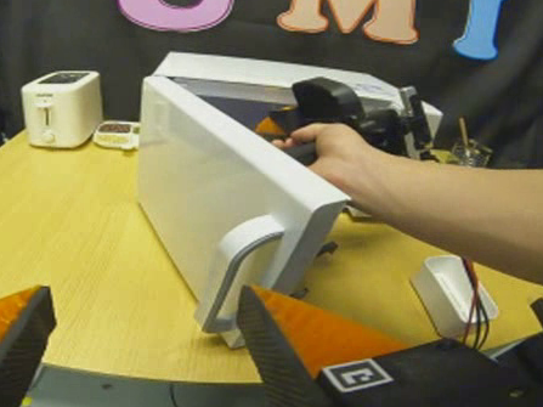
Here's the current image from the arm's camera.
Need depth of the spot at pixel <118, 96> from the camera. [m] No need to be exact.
approximately 0.85 metres
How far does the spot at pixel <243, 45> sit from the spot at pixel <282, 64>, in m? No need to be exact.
approximately 0.16 metres
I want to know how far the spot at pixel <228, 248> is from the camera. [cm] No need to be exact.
approximately 25 centimetres
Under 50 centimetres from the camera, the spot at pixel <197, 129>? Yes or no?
yes
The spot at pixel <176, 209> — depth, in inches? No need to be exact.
approximately 16 inches
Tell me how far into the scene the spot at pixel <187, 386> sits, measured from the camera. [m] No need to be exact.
approximately 0.36 metres
